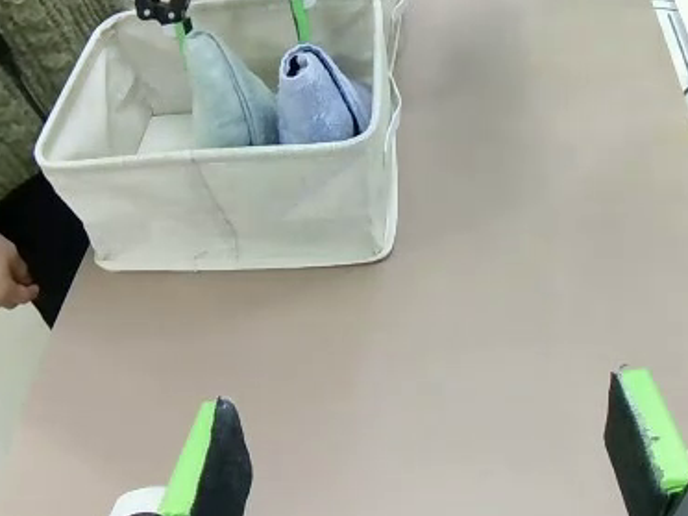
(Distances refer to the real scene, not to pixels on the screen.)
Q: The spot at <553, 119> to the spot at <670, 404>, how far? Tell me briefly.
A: Roughly 32.3 centimetres.
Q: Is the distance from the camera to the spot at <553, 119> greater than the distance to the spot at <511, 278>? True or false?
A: true
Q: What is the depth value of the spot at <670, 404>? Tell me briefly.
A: The spot at <670, 404> sits about 47.1 centimetres away.
